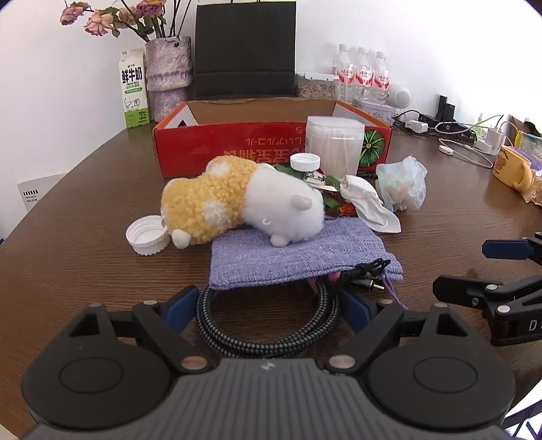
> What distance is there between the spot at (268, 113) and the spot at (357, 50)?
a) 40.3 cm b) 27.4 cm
a
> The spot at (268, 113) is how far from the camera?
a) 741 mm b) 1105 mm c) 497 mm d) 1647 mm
c
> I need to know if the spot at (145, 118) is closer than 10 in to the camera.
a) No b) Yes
a
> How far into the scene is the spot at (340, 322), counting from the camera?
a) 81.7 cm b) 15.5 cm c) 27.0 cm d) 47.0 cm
b
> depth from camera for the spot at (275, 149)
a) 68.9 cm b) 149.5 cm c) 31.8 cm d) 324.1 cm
c
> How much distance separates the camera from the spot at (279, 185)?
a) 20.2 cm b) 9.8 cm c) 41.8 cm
a
